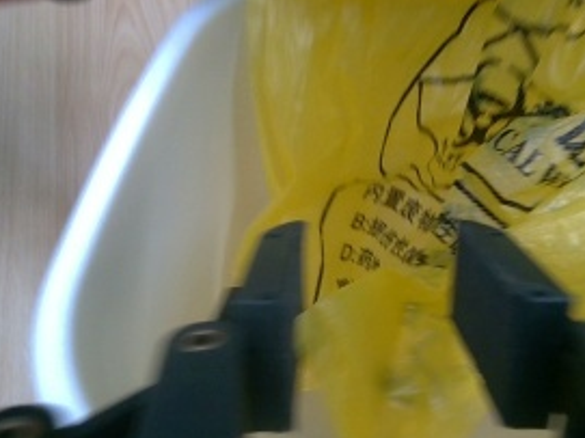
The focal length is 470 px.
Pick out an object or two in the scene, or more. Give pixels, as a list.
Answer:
- white bin [98,223]
- bag [486,158]

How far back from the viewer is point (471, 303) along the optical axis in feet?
0.281

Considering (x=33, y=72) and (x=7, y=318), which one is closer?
(x=7, y=318)

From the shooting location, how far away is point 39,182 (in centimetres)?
28.2

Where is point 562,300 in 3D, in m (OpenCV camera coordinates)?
(0.040, 0.012, 0.065)

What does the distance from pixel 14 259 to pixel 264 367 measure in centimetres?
23.2

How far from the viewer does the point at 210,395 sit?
2.25 inches

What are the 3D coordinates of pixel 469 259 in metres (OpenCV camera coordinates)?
(0.034, 0.008, 0.087)

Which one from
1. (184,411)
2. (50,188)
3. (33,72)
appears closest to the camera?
(184,411)

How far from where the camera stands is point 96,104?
30.9cm

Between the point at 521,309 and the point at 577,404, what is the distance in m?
0.014

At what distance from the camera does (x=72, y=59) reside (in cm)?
32.9

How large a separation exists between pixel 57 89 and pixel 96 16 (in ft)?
0.233

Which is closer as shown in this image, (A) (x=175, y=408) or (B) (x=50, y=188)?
(A) (x=175, y=408)

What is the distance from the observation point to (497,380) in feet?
0.242

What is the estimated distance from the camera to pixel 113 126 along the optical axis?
0.300m

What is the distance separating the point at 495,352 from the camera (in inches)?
2.91

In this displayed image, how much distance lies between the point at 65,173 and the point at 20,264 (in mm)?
58
